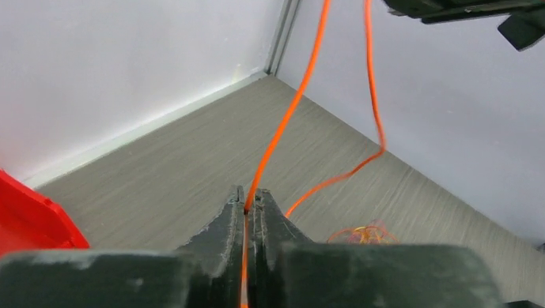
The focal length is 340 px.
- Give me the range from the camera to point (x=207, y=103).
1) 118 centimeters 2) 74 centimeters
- 2)
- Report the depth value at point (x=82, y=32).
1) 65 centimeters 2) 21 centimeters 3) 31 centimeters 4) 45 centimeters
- 4)
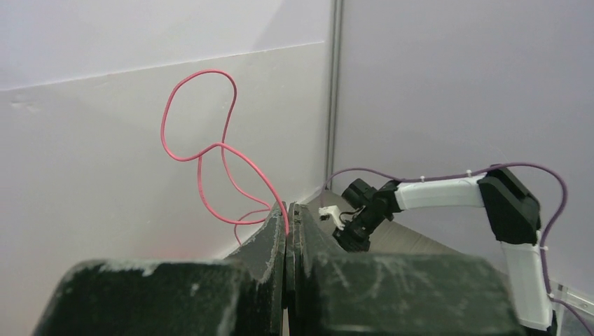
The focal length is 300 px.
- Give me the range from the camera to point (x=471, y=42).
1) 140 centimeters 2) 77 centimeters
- 2)
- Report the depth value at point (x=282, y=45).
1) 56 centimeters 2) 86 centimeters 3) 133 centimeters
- 2)
